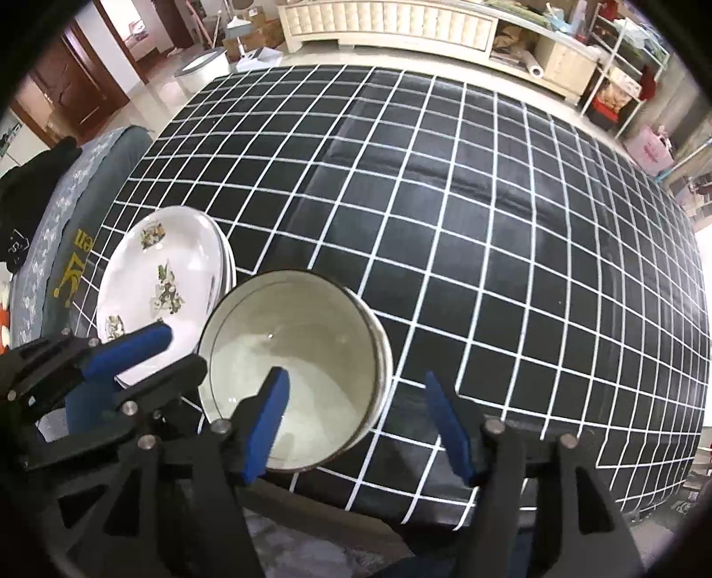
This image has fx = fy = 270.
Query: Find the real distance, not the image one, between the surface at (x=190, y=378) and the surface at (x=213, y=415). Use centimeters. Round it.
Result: 4
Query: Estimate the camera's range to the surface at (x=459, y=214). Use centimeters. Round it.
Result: 24
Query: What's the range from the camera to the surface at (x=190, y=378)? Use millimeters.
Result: 104
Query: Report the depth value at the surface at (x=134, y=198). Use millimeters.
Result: 287
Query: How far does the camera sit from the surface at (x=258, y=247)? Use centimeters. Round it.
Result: 24
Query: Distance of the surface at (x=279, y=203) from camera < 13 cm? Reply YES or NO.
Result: NO
